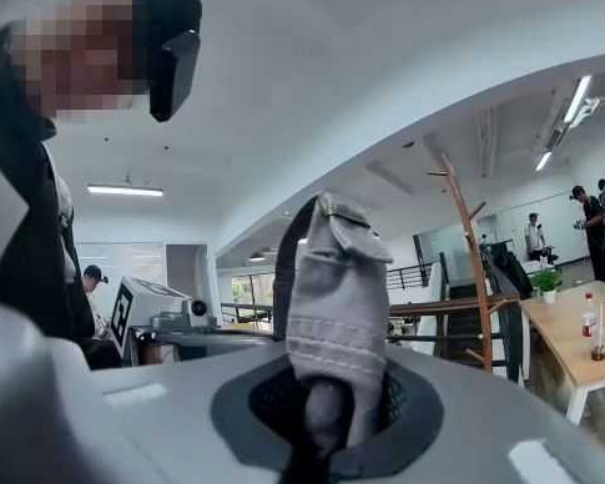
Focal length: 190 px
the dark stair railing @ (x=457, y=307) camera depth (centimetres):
85
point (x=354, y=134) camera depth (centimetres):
141
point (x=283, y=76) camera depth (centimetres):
208
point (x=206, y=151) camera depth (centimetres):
329
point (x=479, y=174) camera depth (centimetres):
424
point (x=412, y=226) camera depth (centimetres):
700
